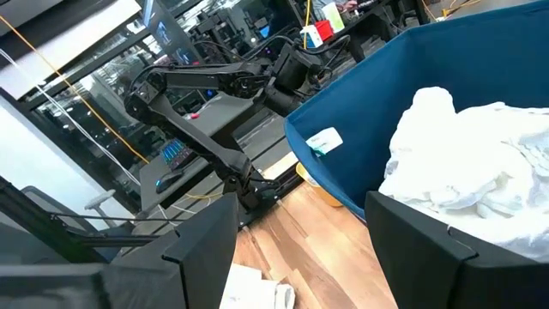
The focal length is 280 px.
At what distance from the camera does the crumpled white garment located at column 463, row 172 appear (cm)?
~27.7 cm.
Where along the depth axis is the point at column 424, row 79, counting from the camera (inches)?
~18.0 in.
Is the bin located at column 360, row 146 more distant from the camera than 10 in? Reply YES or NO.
YES.
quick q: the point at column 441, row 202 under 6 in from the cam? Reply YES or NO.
NO.
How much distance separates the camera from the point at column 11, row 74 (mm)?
~2929 mm.
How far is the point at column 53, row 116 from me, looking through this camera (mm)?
~3155 mm.
